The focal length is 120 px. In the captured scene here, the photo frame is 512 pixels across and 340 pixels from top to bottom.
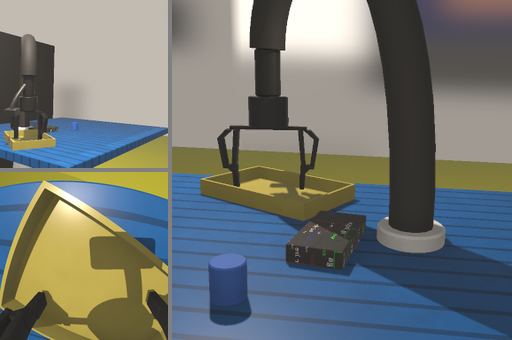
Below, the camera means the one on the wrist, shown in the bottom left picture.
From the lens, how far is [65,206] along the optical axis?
97 millimetres

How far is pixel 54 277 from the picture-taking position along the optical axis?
118 mm

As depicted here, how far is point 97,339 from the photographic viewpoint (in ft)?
0.468

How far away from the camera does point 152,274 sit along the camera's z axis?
10.7 cm

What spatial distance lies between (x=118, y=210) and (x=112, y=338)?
0.168 meters

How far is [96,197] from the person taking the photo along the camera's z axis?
0.095 m

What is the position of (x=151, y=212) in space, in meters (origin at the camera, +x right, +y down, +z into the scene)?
(0.063, -0.041, 0.094)

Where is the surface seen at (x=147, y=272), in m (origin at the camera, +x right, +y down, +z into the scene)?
(0.064, 0.017, 0.107)

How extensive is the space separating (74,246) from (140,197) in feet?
0.254

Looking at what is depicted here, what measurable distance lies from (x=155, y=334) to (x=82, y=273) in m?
0.161

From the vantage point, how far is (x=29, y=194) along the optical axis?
99 millimetres

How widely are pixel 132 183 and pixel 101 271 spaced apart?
85.7cm

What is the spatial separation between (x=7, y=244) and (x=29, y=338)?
0.170m

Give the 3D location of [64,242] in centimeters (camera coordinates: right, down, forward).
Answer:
(-1.8, -1.2, 10.7)

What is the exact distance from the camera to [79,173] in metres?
0.708

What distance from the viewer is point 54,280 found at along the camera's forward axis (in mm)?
119

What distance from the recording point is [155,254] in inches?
4.10
